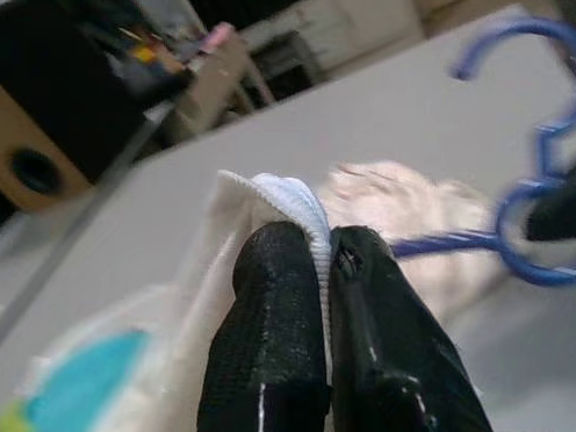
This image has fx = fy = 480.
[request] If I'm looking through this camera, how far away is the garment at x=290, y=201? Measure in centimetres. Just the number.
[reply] 9.5
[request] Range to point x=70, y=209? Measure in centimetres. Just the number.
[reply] 84.8
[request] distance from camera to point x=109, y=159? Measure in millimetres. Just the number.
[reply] 940
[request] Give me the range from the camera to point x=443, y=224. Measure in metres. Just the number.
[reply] 0.358
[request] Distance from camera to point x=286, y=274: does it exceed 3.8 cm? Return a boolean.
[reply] true
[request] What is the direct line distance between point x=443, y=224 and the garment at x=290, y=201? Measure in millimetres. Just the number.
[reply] 289
